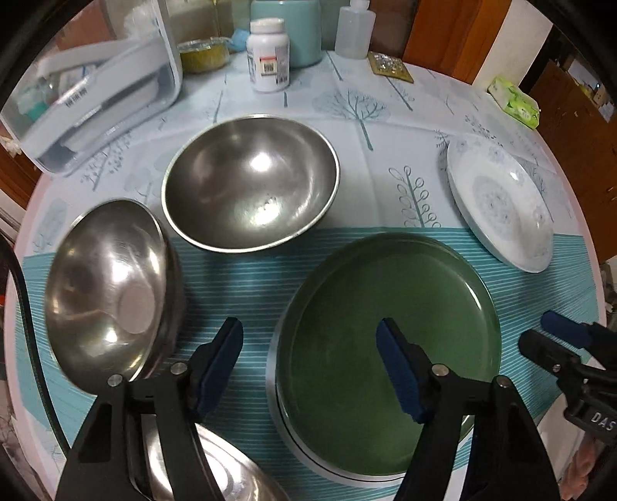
Q1. Distance of the spot at (489, 374) from the lens? (in inches)
A1. around 5.3 in

Q2. Distance of the green plate at (350, 347) from the lens? (in inches)
A2. around 5.7 in

Q3. Estimate the distance from the camera to the spot at (493, 347). (in inches)
A3. around 5.5 in

Q4. Check if the spot at (338, 327) is closer to camera than the spot at (253, 260).
A4. yes

Q5. Please report the distance between the lens and the spot at (420, 289). (in inches)
A5. around 6.3 in

Q6. How much distance separates the camera from the spot at (361, 171)? (in inches)
A6. around 8.0 in

